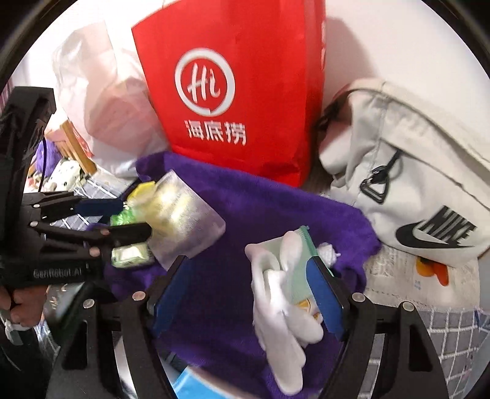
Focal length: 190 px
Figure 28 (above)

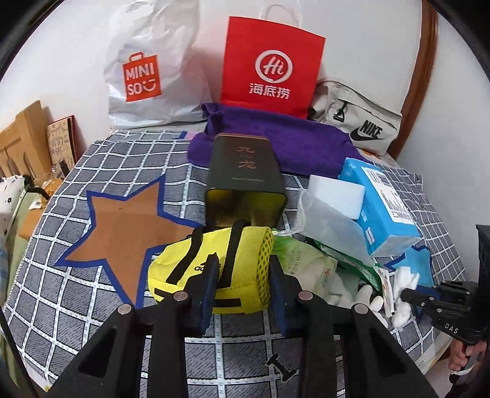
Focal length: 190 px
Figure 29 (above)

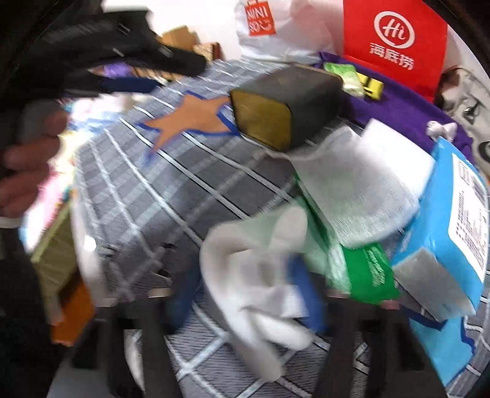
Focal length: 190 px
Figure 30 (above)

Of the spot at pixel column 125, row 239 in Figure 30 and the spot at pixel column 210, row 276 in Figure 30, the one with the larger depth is the spot at pixel column 125, row 239 in Figure 30.
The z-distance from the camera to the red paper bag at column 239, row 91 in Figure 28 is 166mm.
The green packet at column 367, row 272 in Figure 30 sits 100mm from the camera.
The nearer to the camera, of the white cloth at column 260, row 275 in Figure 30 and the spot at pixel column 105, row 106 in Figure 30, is the white cloth at column 260, row 275 in Figure 30.
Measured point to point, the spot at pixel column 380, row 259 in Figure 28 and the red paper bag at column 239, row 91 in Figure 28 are 253mm apart.
